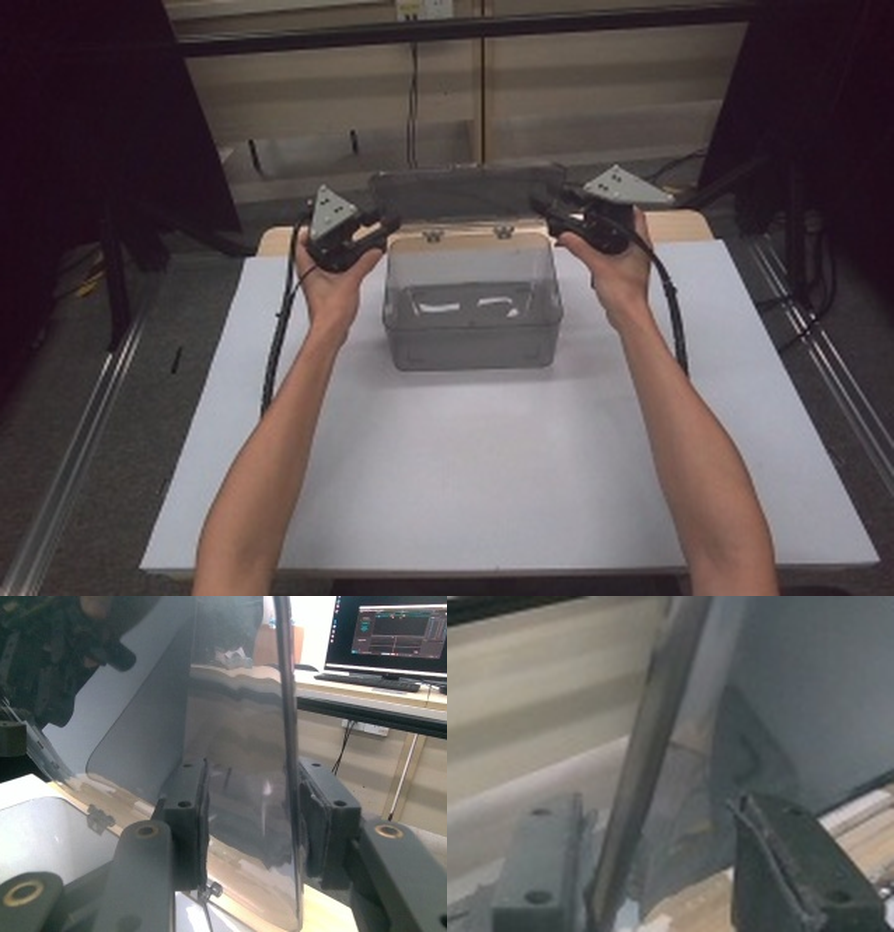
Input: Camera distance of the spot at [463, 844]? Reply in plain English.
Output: The depth is 1.74 m.
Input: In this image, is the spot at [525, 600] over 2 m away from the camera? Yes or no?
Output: no
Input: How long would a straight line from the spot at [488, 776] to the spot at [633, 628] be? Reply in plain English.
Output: It comes to 0.50 m.
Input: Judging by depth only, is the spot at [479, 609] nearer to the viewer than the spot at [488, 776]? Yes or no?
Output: yes
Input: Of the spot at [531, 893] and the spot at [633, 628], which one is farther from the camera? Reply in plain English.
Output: The spot at [633, 628] is further away.
